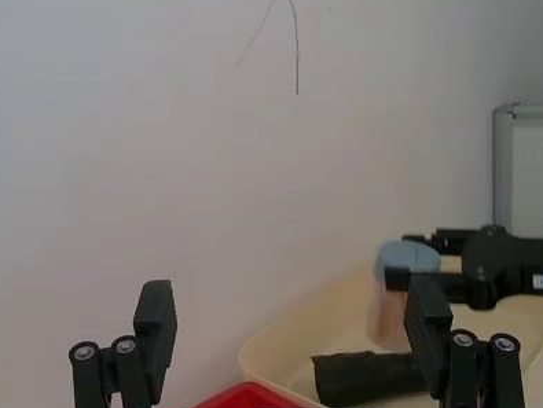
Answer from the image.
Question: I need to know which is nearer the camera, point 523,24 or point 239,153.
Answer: It's point 239,153.

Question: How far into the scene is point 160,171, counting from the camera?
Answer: Roughly 50.7 cm from the viewpoint.

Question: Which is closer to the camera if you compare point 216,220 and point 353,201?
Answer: Pretty sure it's point 216,220.

